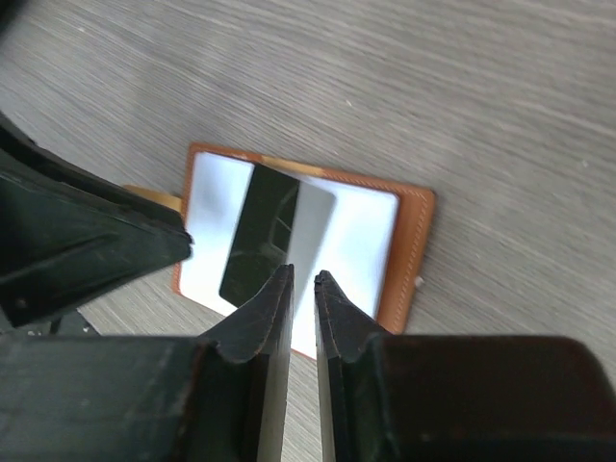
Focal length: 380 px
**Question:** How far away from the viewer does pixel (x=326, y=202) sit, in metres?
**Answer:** 0.193

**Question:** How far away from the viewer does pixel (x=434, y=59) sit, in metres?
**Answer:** 0.170

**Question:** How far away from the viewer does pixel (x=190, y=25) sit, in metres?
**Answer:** 0.238

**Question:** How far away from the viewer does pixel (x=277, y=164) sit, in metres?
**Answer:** 0.212

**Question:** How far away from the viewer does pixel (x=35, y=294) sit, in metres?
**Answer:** 0.157

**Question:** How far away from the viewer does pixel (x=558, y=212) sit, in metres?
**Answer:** 0.152

